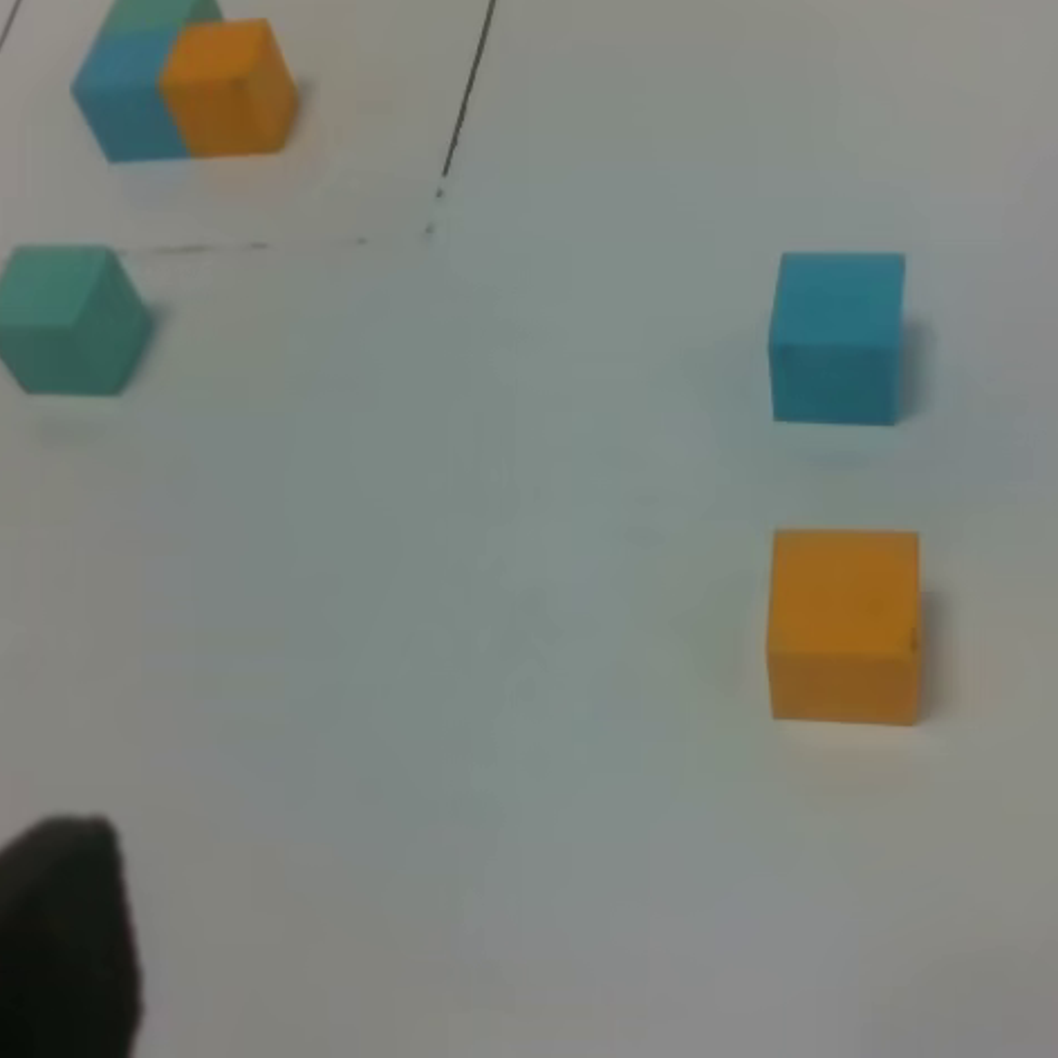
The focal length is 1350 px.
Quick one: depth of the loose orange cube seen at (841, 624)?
35.2 centimetres
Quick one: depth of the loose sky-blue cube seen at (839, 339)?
40.7 centimetres
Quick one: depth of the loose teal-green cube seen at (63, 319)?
46.4 centimetres
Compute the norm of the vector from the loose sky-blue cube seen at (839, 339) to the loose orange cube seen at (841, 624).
9.9 centimetres
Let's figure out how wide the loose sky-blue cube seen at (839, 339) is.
3.9 centimetres
